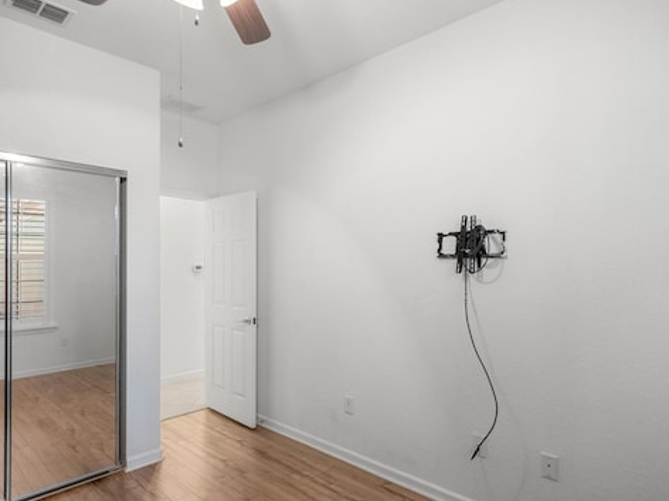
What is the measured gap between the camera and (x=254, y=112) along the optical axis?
13.1 ft

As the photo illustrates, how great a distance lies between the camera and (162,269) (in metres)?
4.94

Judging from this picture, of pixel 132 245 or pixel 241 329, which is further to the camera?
pixel 241 329

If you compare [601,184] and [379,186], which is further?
[379,186]

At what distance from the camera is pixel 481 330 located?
8.25 ft

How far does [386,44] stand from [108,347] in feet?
9.36

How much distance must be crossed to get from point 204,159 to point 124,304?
194 cm

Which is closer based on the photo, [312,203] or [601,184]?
[601,184]

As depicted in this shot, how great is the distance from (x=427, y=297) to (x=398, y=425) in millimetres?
908

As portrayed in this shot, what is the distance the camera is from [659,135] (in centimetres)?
203

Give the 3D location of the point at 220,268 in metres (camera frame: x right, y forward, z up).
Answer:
(-1.15, 4.08, -0.18)

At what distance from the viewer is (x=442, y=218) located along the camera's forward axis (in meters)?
2.71

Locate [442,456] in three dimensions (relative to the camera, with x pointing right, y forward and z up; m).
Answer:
(0.67, 2.64, -1.30)

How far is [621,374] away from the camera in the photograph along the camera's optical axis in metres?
2.08

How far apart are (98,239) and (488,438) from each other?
2.81 metres

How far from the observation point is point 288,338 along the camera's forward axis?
3.61m

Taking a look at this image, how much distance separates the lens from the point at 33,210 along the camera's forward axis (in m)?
2.50

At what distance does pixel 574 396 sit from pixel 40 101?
11.7 ft

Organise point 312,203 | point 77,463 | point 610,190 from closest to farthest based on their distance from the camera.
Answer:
point 610,190 → point 77,463 → point 312,203

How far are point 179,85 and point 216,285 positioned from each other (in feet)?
6.10

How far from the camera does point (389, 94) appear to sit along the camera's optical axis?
9.83ft

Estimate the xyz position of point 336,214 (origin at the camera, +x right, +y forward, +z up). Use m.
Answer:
(0.00, 3.29, 0.28)

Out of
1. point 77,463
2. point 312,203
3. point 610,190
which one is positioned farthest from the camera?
point 312,203
